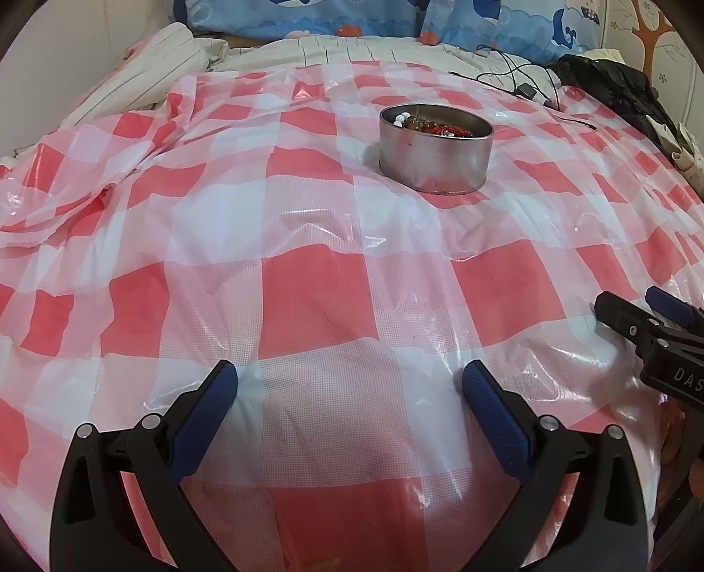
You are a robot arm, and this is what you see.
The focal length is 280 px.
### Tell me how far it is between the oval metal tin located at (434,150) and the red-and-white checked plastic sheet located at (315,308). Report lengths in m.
0.141

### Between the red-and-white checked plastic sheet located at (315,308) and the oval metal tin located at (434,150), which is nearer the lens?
red-and-white checked plastic sheet

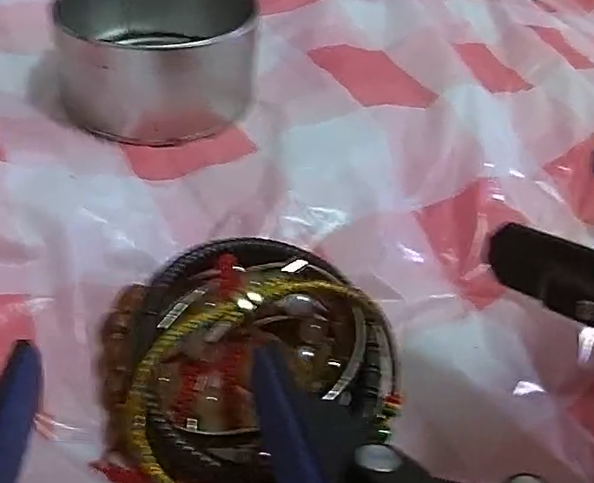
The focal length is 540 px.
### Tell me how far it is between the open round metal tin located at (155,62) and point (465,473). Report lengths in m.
0.185

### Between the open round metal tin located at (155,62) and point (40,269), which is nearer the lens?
point (40,269)

